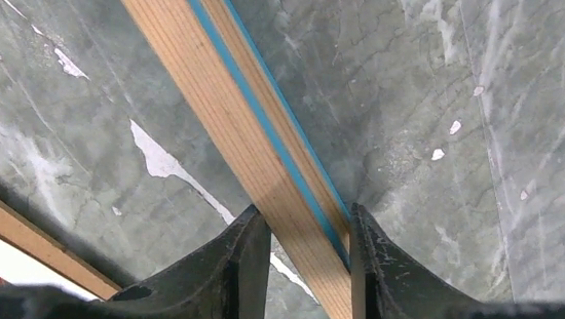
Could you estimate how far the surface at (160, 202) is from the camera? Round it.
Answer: 0.16 meters
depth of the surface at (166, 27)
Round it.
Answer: 0.11 meters
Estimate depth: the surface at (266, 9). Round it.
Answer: 0.13 meters
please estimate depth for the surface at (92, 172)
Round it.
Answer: 0.15 meters
